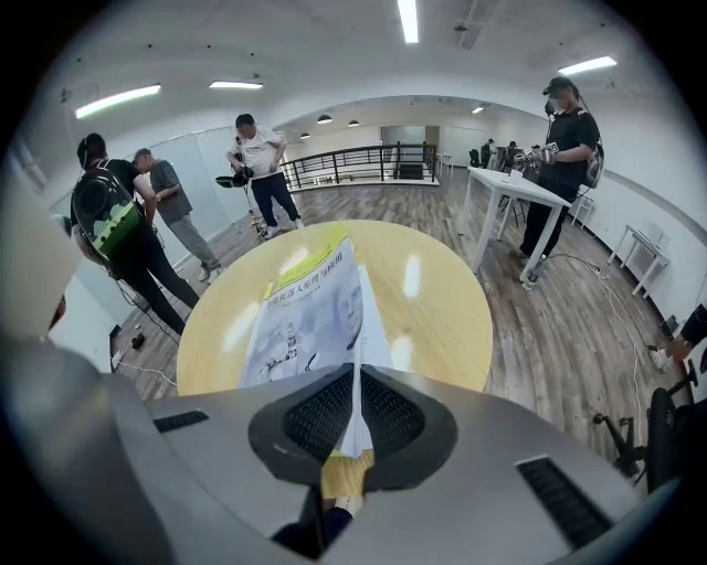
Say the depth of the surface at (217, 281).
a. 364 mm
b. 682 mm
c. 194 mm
a. 364 mm
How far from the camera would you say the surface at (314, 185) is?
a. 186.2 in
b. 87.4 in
a. 186.2 in
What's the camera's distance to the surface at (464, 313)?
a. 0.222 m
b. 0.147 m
a. 0.222 m
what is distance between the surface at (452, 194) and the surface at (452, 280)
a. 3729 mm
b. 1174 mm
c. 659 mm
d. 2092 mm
a. 3729 mm
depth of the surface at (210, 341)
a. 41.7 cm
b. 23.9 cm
b. 23.9 cm
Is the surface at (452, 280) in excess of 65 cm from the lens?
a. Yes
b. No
b. No
